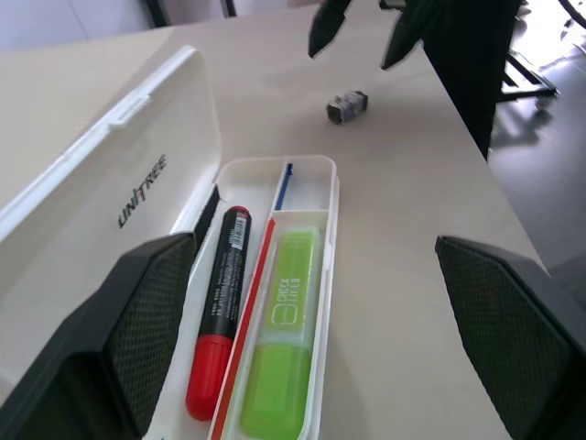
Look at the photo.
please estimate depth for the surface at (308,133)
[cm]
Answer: Somewhere near 32.9 centimeters.
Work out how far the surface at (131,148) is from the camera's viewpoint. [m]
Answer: Around 0.170 meters.
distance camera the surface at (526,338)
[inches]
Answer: Around 2.5 inches.
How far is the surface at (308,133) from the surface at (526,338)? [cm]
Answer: Estimated: 28.4 centimeters.
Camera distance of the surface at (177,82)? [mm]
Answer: I'd estimate 209 millimeters.
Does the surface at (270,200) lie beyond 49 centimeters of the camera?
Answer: no
